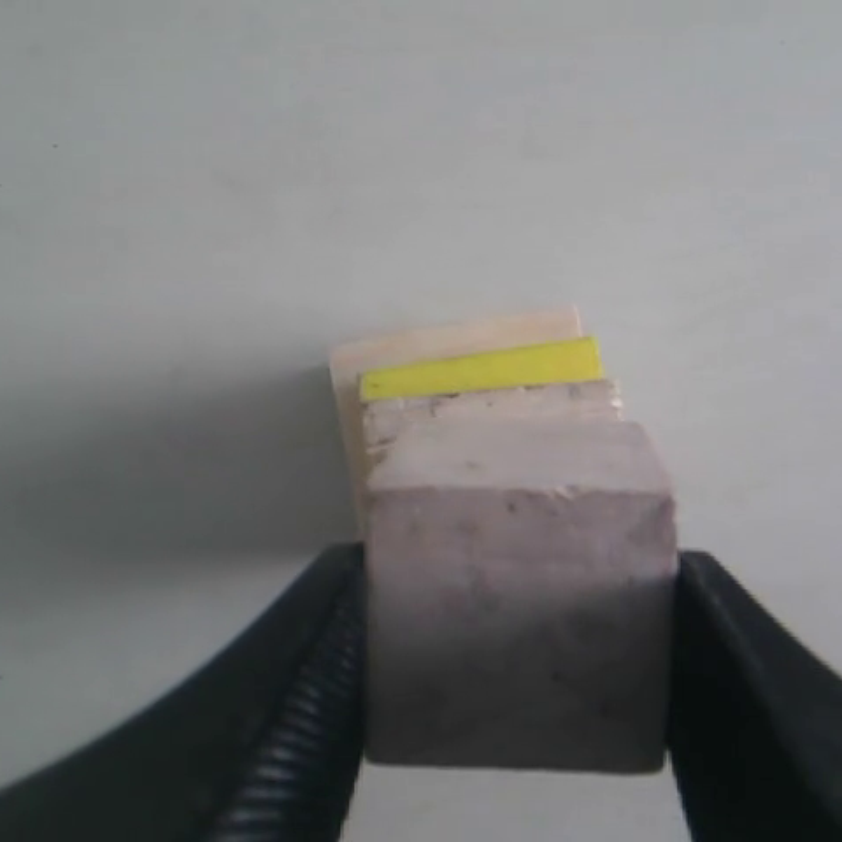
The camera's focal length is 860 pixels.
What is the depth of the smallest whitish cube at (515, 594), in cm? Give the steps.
Actual size ≈ 3.7 cm
Edge pixels: (368, 591), (671, 598)
Apparent size = √((671 − 368)² + (598 − 591)²) = 303 px
Depth = focal length × actual size / apparent size = 860 × 3.7 / 303 = 10.5 cm
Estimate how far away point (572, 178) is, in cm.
35.7
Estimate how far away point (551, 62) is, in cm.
35.7
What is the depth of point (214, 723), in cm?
7.4
